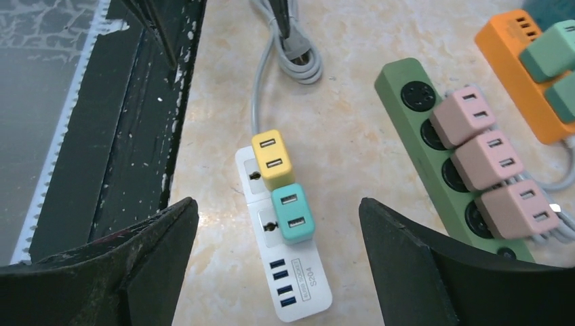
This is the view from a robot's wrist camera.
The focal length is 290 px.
### Is the white power strip located at (300, 290) on the left or right of the gripper as seen in the photo? Answer in JSON.
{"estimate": "right"}

### how much distance between gripper fingers and the socket located at (404, 71)
Give it in millimeters. Answer in JSON.
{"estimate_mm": 243}

### Estimate the left/right move needed to align the gripper with the mustard-yellow USB plug located at (274, 163). Give it in millimeters. Answer in JSON. Positive means right.
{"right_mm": -6}

### How far forward along the gripper's axis does the mustard-yellow USB plug located at (274, 163) sit relative to the gripper's fingertips, in millimeters? Answer in JSON.
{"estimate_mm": 69}

### remaining gripper advance to the adjacent teal plug located at (296, 223), in millimeters? Answer in JSON.
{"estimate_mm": 26}

### Is the adjacent teal plug located at (296, 223) within 44 millimeters of the gripper's line of approach? Answer in JSON.
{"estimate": false}

